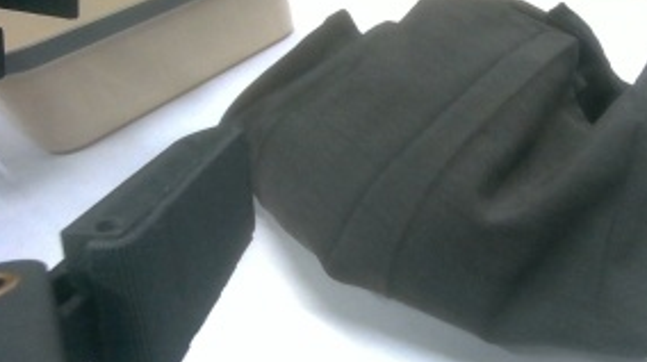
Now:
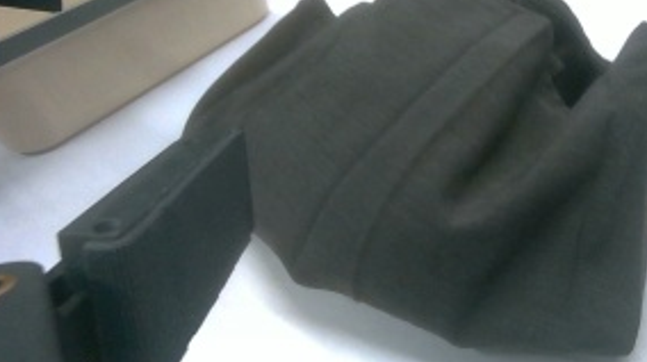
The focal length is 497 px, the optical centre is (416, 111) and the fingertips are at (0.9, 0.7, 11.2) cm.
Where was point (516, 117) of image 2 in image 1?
[543, 127]
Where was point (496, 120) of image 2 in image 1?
[527, 126]
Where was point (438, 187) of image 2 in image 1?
[474, 185]
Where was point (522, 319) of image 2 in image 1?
[555, 315]
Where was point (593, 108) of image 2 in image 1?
[621, 118]
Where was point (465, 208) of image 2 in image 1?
[501, 205]
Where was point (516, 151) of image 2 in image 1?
[543, 158]
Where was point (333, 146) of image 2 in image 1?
[369, 146]
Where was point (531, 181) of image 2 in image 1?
[564, 182]
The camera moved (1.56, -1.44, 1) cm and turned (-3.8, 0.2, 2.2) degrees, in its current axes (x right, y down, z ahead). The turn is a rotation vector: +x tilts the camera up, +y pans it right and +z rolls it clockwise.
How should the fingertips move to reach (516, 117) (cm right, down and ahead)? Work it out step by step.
In image 1: (543, 127)
Lens distortion: small
Without the rotation = (543, 127) rotated by (3.8, -0.2, -2.2) degrees = (541, 89)
Parallax in y = 89 - 117 = -28 px
Pixels from centre = 89 - 111 = -22 px
Depth = (focal length · move down - pixels from centre · move ahead) / parallax = (497 · (-1.44) - (-22) · 1) / (-28) = (-715.68 - (-22)) / (-28) = -693.68 / (-28) = 24.8 cm
Right of the camera = (x - centre x) · depth / focal length = (516 - 416) · 24.8 / 497 = 5.0 cm
Down from the camera = (y - centre y) · depth / focal length = (117 - 111) · 24.8 / 497 = 0.3 cm
Offset = (right, down, depth) - fingertips = (5.0, 0.3, 24.8) - (0.9, 0.7, 11.2) = (4.1, -0.4, 13.6) cm
Would the fingertips close on that exact spot? no
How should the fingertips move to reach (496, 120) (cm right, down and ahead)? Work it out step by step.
In image 1: (527, 126)
Lens distortion: small
Without the rotation = (527, 126) rotated by (3.8, -0.2, -2.2) degrees = (525, 89)
Parallax in y = 89 - 120 = -31 px
Pixels from centre = 89 - 111 = -22 px
Depth = (focal length · move down - pixels from centre · move ahead) / parallax = (497 · (-1.44) - (-22) · 1) / (-31) = (-715.68 - (-22)) / (-31) = -693.68 / (-31) = 22.4 cm
Right of the camera = (x - centre x) · depth / focal length = (496 - 416) · 22.4 / 497 = 3.6 cm
Down from the camera = (y - centre y) · depth / focal length = (120 - 111) · 22.4 / 497 = 0.4 cm
Offset = (right, down, depth) - fingertips = (3.6, 0.4, 22.4) - (0.9, 0.7, 11.2) = (2.7, -0.3, 11.2) cm
Would the fingertips close on that exact spot? no
